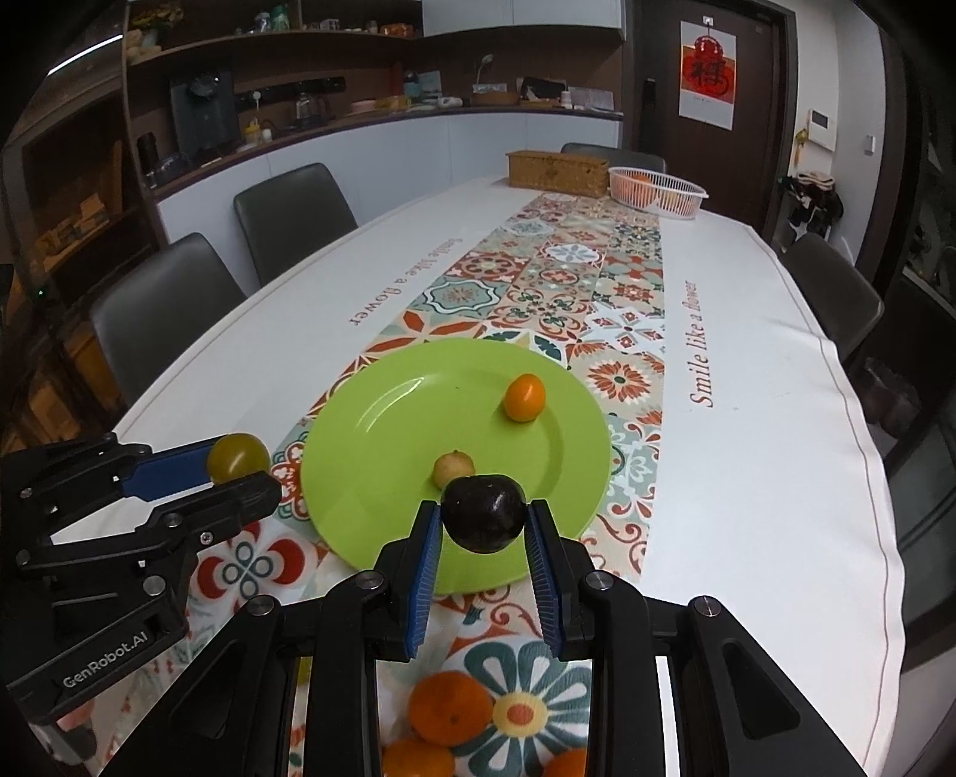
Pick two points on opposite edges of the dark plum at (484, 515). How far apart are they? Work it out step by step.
Actual size ≈ 2.7 cm
Edge pixels: (484, 474), (484, 554)
Size in pixels = 554 − 474 = 80 px
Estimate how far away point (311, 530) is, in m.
0.224
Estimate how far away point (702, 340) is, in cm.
35.7
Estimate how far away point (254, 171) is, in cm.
75.4
